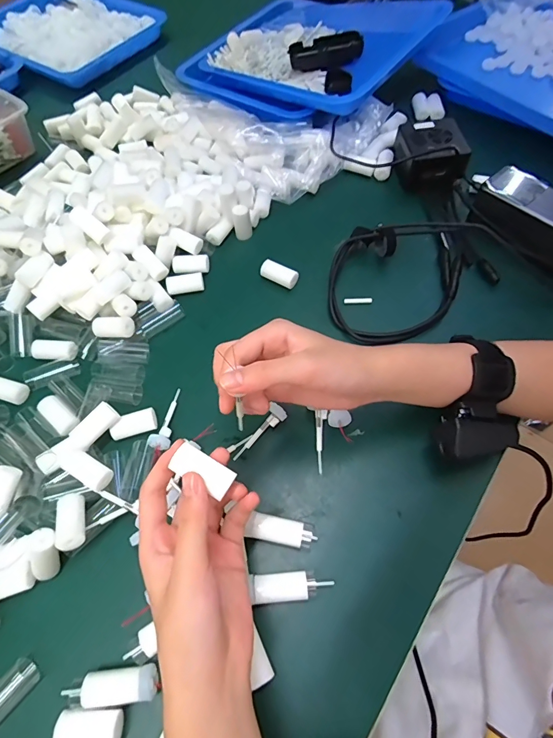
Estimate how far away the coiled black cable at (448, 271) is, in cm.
44.5
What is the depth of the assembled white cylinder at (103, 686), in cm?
28.1
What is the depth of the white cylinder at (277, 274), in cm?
45.4
